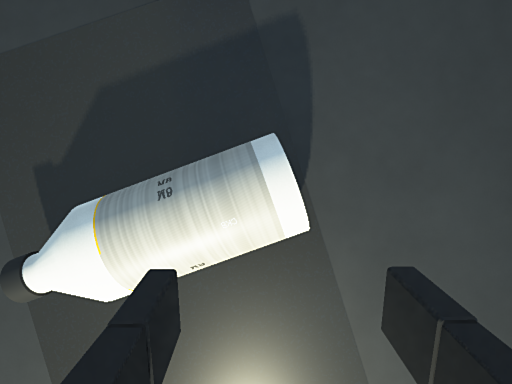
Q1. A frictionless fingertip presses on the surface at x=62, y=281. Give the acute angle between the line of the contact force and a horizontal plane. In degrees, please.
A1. 56

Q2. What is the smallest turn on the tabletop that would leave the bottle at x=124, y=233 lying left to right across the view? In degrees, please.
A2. 20

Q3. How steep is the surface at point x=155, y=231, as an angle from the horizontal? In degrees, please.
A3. 0

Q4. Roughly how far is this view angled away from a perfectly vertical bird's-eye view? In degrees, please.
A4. 2

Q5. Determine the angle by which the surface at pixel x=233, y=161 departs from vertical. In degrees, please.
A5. 48

